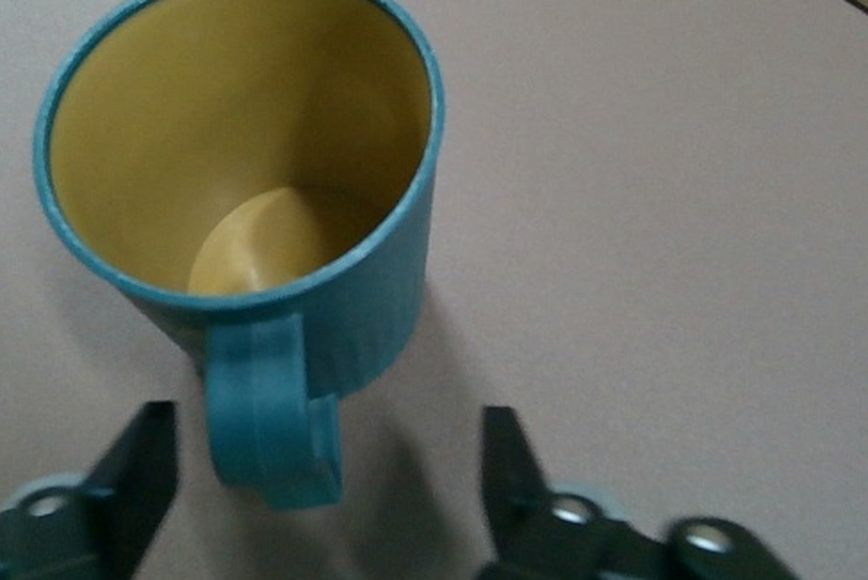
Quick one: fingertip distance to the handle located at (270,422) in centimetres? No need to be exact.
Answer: 5
